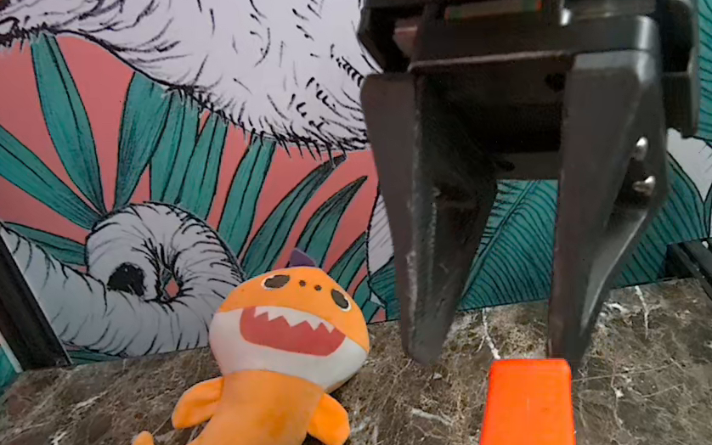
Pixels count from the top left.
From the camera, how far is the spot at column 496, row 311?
584 mm
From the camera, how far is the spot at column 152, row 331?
740 mm
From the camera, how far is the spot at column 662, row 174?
168 mm
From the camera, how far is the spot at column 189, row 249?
695 mm
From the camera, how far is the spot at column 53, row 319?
748 mm
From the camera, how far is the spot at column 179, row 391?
592 mm
